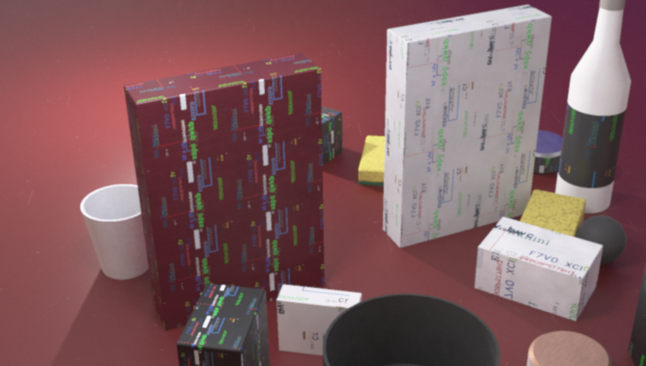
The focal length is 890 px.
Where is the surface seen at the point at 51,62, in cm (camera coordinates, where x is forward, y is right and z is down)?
(174.4, -53.2, -23.5)

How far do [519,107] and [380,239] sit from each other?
250 mm

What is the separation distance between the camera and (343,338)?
0.915 metres

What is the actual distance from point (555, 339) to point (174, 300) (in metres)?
0.425

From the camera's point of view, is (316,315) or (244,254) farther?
(244,254)

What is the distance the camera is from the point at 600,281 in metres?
1.101

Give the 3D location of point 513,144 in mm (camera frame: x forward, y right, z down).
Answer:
(1169, 250, -50)

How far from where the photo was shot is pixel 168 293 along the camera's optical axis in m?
1.008

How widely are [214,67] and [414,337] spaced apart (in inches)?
35.67

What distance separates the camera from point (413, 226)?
1.163 meters

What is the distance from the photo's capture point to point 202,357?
0.763 meters

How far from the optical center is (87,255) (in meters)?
1.167

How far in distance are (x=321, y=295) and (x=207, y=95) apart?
0.812 ft

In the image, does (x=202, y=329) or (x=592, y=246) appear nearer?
(x=202, y=329)

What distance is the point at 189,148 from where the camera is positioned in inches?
36.77

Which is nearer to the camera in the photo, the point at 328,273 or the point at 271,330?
the point at 271,330

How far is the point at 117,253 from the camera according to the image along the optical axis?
3.585 ft
